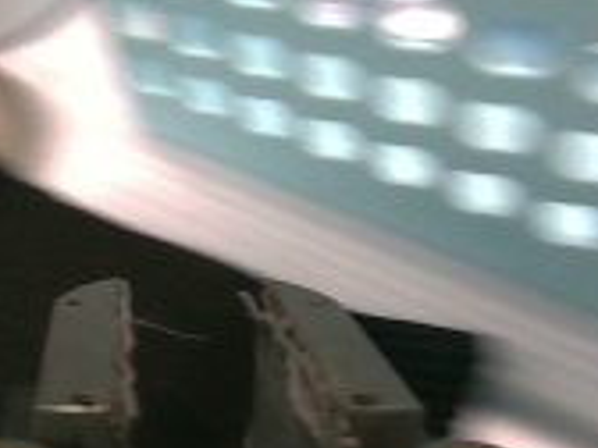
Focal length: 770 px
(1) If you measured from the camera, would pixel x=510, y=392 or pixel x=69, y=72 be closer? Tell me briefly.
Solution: That's pixel x=510, y=392.
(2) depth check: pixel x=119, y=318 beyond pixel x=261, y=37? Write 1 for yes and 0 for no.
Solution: 0
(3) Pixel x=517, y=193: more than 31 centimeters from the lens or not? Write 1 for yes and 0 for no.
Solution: 0
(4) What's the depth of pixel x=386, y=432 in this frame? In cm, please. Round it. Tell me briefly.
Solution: About 8 centimeters from the camera.
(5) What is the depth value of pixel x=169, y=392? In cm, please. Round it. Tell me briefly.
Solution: That's 13 centimeters.
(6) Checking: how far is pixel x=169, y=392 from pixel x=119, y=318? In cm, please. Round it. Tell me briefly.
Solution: I'd say 4 centimeters.
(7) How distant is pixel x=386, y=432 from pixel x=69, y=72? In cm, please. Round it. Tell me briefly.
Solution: roughly 17 centimeters
